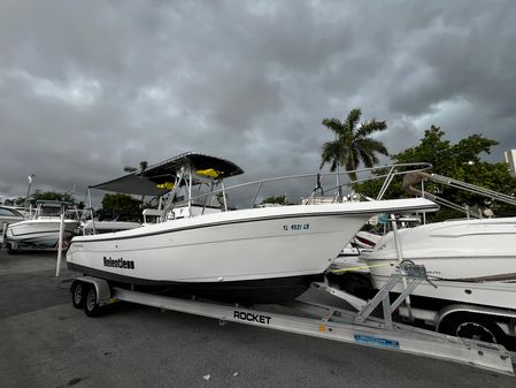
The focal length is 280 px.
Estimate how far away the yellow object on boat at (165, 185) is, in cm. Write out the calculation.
Edge pixels: (156, 184), (173, 187)
Actual size: about 32.2 cm
Size in the image = sqrt((173 - 156)^2 + (187 - 184)^2) = 17 px
Depth = focal length * actual size / size in the image = 280 * 32.2 / 17 = 530.4 cm
